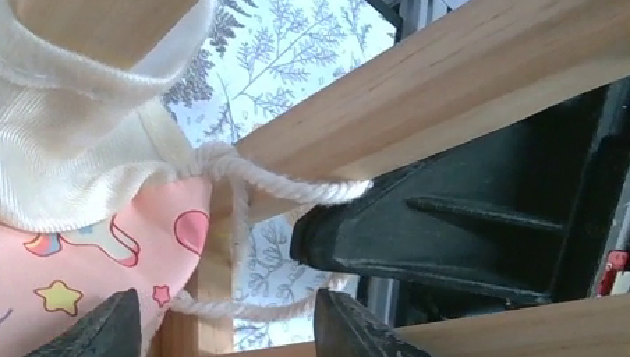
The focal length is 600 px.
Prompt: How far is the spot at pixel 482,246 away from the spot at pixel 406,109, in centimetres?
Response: About 7.0 centimetres apart.

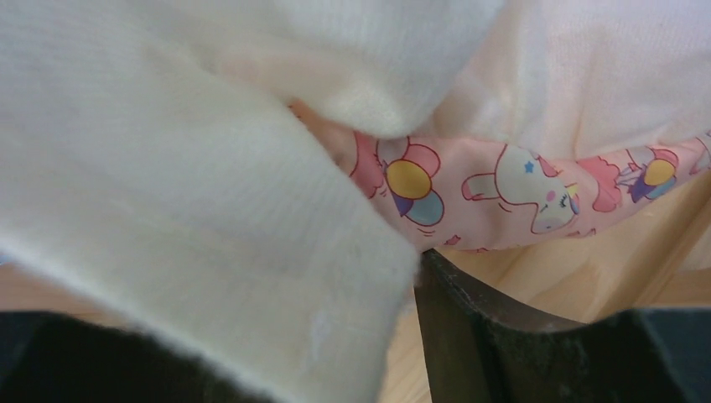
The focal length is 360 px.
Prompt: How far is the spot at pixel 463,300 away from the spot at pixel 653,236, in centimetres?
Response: About 24.7 centimetres apart.

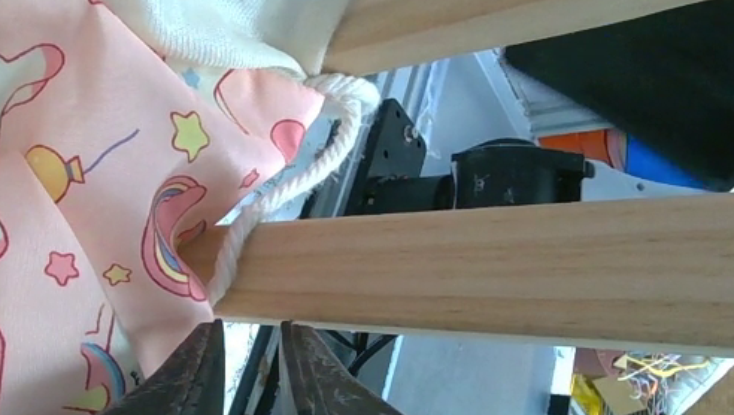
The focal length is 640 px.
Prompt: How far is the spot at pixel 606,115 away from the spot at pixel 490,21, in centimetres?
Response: About 8.0 centimetres apart.

